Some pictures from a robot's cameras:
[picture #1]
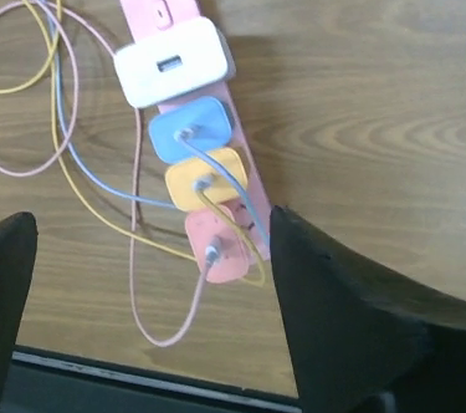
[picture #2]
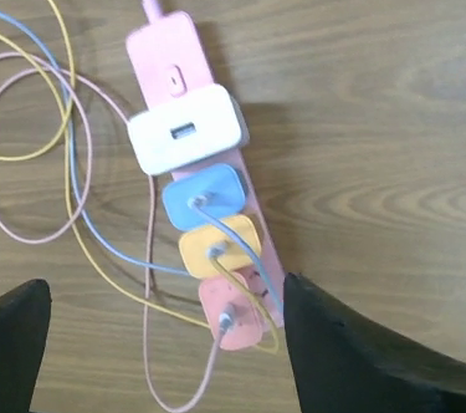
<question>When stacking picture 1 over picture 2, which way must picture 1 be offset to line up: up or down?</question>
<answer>Down</answer>
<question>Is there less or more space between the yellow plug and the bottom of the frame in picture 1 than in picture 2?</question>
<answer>More</answer>
